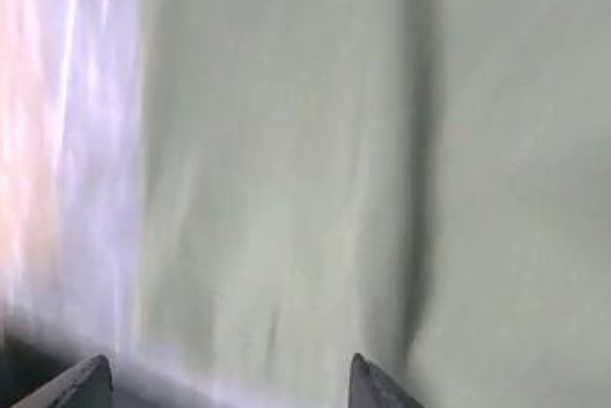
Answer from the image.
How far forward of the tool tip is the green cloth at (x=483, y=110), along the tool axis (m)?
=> ~0.105 m
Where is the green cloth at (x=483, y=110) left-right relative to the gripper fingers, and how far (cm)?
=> right by 7.6 cm
